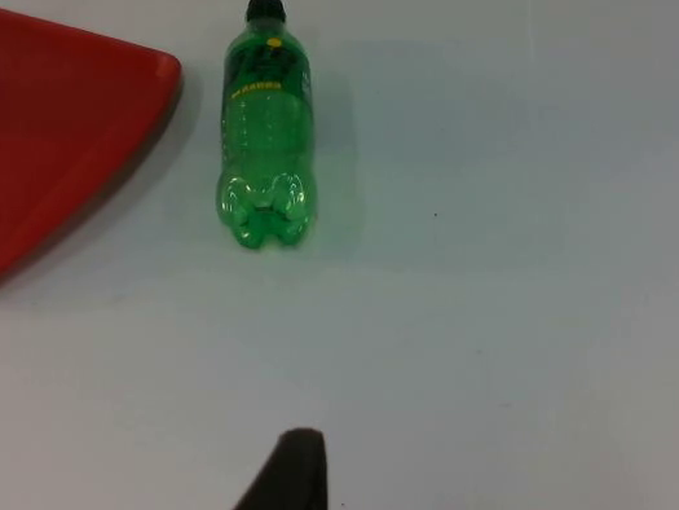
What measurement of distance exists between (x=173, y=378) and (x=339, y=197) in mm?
173

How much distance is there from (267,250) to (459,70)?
240mm

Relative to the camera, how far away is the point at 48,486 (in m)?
0.412

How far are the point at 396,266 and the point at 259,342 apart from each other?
0.335ft

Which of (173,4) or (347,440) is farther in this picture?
(173,4)

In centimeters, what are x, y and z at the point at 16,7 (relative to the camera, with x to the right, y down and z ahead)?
(-28.3, -21.8, 71.0)

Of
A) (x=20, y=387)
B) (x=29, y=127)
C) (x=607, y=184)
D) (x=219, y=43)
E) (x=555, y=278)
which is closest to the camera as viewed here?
(x=20, y=387)

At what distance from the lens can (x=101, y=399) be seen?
445 millimetres

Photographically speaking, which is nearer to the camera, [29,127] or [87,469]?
[87,469]

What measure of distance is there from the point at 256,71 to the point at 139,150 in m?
0.108

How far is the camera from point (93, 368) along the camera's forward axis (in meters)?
0.459

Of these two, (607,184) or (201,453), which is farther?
(607,184)

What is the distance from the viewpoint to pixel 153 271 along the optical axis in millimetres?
506

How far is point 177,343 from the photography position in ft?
1.537

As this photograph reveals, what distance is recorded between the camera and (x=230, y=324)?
0.477 metres

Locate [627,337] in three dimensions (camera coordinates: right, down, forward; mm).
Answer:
(170, 49, 462)

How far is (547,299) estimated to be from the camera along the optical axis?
0.482 meters

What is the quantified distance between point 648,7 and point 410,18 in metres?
0.208

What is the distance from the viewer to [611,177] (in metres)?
0.551

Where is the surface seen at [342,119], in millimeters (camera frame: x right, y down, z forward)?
(2, -103, 600)

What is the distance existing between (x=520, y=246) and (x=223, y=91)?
23.7 cm

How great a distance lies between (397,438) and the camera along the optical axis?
0.423m

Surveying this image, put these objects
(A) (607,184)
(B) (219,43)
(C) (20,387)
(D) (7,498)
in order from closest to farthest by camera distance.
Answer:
(D) (7,498) < (C) (20,387) < (A) (607,184) < (B) (219,43)
